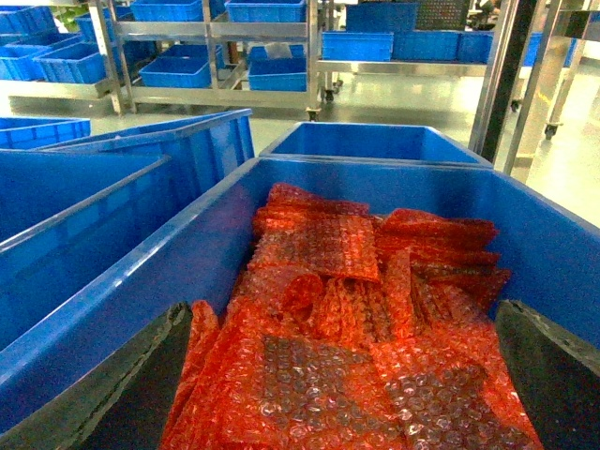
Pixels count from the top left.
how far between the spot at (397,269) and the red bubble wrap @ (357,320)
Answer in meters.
0.092 meters

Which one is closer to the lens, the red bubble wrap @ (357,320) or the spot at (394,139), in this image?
the red bubble wrap @ (357,320)

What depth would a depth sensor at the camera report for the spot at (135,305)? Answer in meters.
0.243 meters

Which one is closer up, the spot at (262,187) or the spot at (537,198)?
the spot at (537,198)

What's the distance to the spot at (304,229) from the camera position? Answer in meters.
0.483 meters

